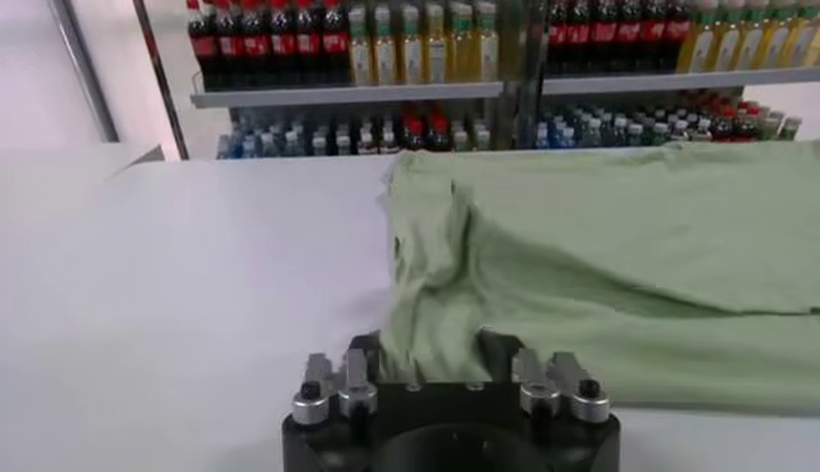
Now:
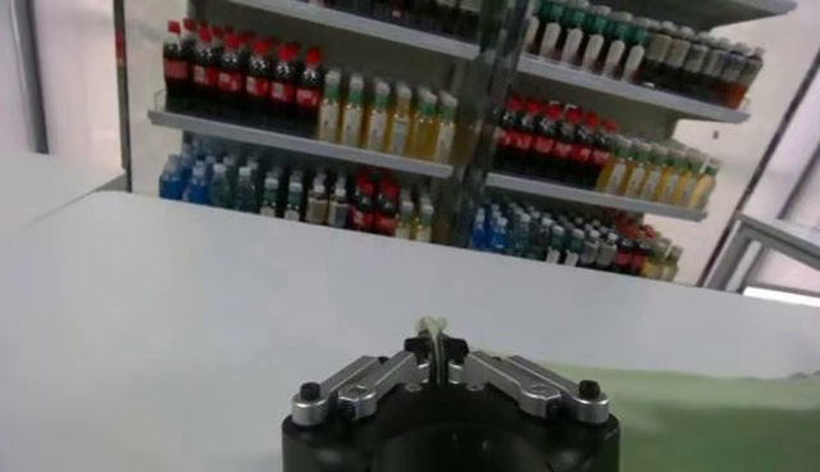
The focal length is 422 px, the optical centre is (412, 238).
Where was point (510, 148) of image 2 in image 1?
[565, 45]
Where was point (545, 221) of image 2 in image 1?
[618, 121]
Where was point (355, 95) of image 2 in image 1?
[383, 27]
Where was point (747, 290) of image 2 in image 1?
out of view
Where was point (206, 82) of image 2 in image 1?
[234, 52]
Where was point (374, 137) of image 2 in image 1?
[412, 69]
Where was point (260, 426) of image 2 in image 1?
[293, 363]
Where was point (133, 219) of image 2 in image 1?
[164, 184]
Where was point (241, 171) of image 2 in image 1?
[288, 136]
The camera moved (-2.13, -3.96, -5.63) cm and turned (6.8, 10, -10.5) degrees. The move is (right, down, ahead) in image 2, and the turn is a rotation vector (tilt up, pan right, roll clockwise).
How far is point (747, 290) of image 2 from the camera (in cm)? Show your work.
Same point in image 1: out of view, so can't triangulate
Estimated depth: about 263.3 cm
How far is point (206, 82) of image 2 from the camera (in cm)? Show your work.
Same point in image 1: (234, 52)
Lens distortion: small
Without the rotation = (234, 52) rotated by (-6.8, -10, 10.5) degrees = (187, 59)
Shift in y = 59 - 82 = -23 px
Pixels from centre = 59 - 238 = -179 px
Depth = (focal length * move down - pixels from centre * move ahead) / shift = (422 * (-3.96) - (-179) * (-5.63)) / (-23) = (-1671.12 - 1007.77) / (-23) = -2678.89 / (-23) = 116.5 cm
